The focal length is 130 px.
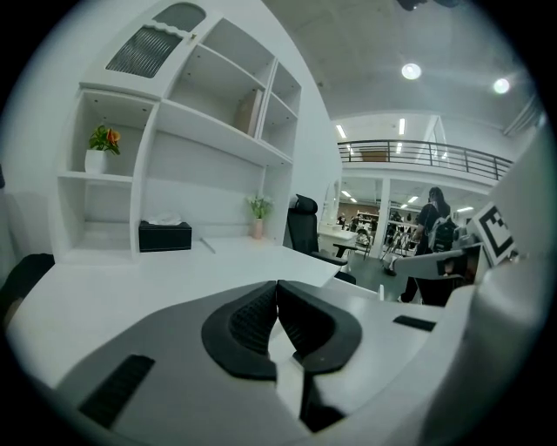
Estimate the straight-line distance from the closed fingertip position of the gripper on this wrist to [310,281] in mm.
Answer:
351

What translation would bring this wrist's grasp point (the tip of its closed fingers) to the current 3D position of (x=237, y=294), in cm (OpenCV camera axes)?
(-3.5, -0.1, -2.9)

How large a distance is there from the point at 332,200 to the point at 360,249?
2473 mm

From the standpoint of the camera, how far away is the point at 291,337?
3.24 inches

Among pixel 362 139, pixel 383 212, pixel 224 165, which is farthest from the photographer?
pixel 362 139

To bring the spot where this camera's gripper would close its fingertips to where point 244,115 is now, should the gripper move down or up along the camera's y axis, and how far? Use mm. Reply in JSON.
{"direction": "up", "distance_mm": 554}

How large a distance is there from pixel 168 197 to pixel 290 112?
821 millimetres

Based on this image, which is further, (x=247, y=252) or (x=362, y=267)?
(x=362, y=267)

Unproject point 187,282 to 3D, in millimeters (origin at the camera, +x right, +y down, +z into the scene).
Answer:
(-235, 167, 286)

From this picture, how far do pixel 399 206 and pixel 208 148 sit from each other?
495.9 cm

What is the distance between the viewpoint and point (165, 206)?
49.6 centimetres

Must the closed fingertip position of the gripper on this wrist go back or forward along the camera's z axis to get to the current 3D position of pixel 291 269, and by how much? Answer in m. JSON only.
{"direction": "forward", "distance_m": 0.378}

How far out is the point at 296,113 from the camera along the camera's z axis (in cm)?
71.9

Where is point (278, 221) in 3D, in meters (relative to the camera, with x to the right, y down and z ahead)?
(0.013, 0.015, 0.819)

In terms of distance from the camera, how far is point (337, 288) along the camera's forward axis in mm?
531

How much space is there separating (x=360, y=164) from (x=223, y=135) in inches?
180.17

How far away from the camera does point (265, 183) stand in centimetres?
90.6

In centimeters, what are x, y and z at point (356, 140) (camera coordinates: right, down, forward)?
(284.5, -281.2, 384.6)

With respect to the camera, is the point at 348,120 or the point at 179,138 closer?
the point at 179,138

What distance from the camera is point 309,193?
56.85 inches

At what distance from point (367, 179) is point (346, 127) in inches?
79.96

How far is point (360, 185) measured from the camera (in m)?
4.10

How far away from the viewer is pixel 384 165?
317.0 centimetres

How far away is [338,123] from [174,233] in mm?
5640

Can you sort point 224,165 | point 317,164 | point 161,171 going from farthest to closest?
point 317,164 > point 224,165 > point 161,171

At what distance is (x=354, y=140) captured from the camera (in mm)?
3868

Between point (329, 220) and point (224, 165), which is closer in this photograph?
point (224, 165)
